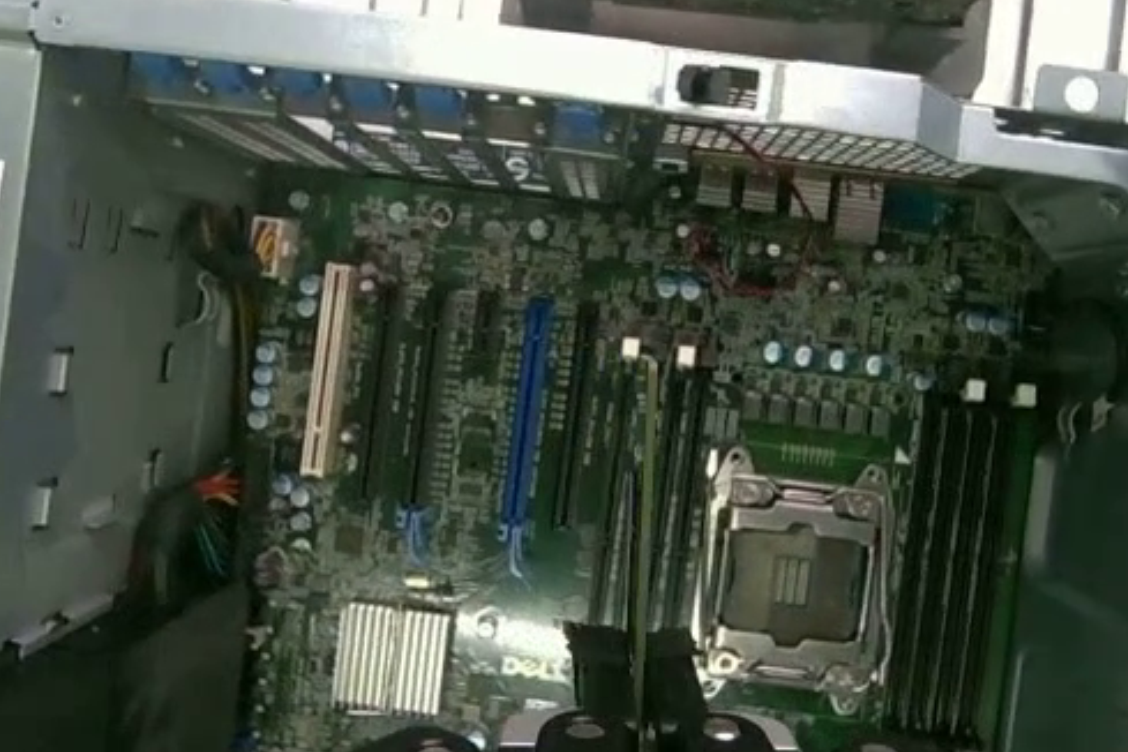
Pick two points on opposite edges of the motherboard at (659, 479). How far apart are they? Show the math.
Physical span ≈ 31.4 cm
Edge pixels: (255, 482), (1025, 477)
Span in the image = √((1025 - 255)² + (482 - 477)²) = 770 px
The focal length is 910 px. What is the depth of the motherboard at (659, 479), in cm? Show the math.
Distance from the camera = focal length · physical span / span in the image = 910 · 31.4 / 770 = 37.1 cm
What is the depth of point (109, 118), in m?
0.27
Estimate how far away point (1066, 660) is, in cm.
33.0
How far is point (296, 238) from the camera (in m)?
0.38
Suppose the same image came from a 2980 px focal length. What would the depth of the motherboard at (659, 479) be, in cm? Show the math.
Distance from the camera = focal length · physical span / span in the image = 2980 · 31.4 / 770 = 121.5 cm
